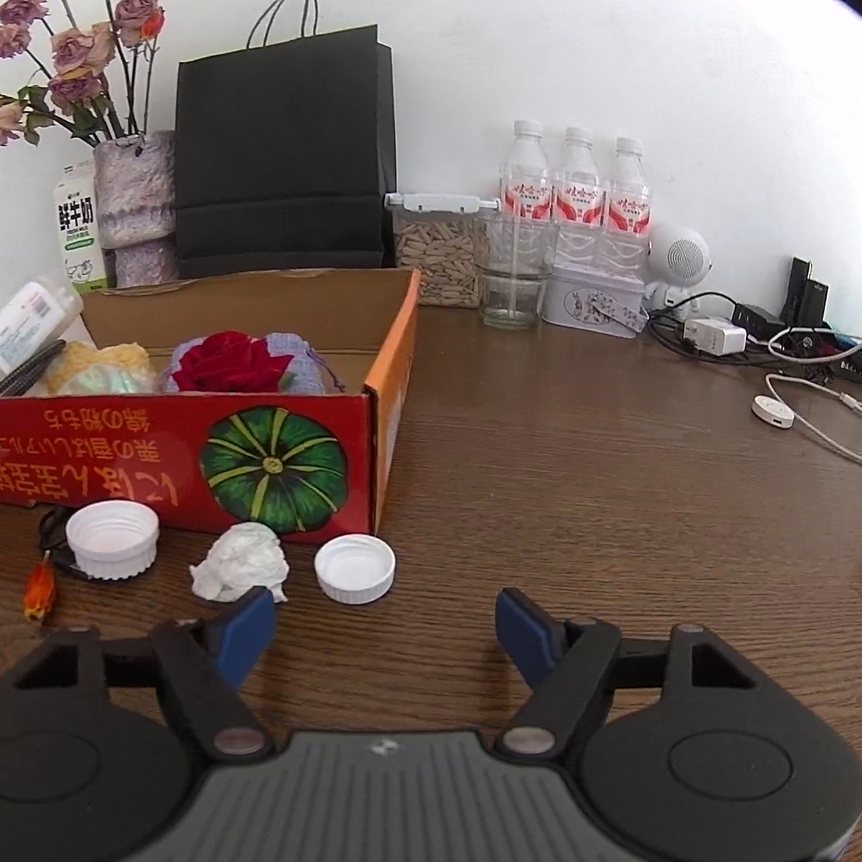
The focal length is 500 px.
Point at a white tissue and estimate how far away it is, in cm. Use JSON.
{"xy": [246, 557], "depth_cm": 17.2}
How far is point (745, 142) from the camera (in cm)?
39.3
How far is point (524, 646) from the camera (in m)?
0.108
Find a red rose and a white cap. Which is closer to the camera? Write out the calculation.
Red rose: at (228, 360), depth ≈ 20.7 cm
White cap: at (353, 567), depth ≈ 18.2 cm
Comparison: 18.2 < 20.7
Closer: white cap
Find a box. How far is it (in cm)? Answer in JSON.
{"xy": [309, 462], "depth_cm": 17.7}
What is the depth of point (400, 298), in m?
0.353
